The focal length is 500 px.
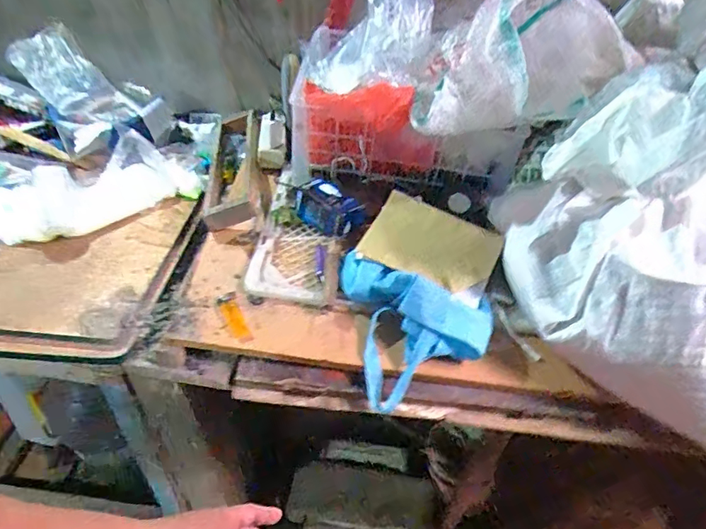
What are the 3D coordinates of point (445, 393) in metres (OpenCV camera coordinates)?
(0.133, 0.186, 0.714)

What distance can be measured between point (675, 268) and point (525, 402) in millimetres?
265

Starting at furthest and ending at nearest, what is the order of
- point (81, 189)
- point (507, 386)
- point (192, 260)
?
point (81, 189) > point (192, 260) > point (507, 386)

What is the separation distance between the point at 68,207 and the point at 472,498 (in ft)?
3.764

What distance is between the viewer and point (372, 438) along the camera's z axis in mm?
1326

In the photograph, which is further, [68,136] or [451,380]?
[68,136]

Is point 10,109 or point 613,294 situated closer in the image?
point 613,294

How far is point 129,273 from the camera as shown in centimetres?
82.6

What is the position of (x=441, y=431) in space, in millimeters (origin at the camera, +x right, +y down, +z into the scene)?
(230, 435, 1296)

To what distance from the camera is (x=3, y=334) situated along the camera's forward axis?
71.5cm

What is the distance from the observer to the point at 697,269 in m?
0.626

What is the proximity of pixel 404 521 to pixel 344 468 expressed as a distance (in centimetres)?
19.7

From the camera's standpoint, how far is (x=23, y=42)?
990mm

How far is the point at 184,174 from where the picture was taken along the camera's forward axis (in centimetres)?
97.3

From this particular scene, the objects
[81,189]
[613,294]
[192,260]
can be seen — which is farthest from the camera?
[81,189]

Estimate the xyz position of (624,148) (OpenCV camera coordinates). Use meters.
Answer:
(0.352, -0.150, 0.644)

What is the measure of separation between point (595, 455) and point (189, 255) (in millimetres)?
1065

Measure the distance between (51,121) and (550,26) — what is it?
98.3 centimetres

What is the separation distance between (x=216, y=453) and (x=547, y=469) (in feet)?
2.775

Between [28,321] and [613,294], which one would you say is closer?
[613,294]

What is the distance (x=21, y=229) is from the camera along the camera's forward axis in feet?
2.796

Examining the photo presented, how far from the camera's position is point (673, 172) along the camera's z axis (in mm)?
590

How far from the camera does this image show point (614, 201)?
723 mm
